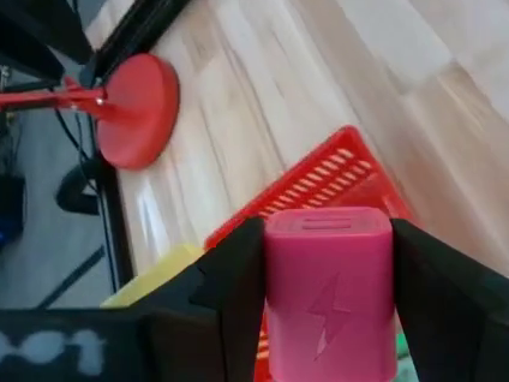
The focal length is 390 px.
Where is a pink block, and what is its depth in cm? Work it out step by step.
Location: (327, 286)
Endpoints: (265, 296), (392, 293)
Size in pixels = sqrt((392 - 265)**2 + (296 - 293)**2) = 127 px
True size ~ 3.1 cm
Depth = focal length * true size / size in pixels = 390 * 3.1 / 127 = 9.5 cm
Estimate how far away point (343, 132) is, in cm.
23.5
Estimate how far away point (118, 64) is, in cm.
52.0
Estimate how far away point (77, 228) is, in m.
2.130
